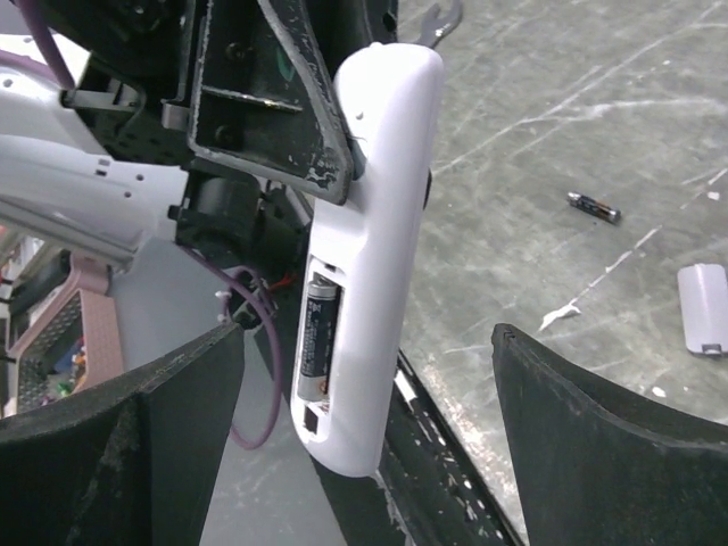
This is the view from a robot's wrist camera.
Query: How far is the remote seen at (382,193) from the end effector fingertips?
A. 42 mm
B. 85 mm
Result: A. 42 mm
Query: how far the grey battery cover seen at (708,308) from gripper fingers
A. 651 mm
B. 269 mm
C. 173 mm
D. 419 mm
Result: B. 269 mm
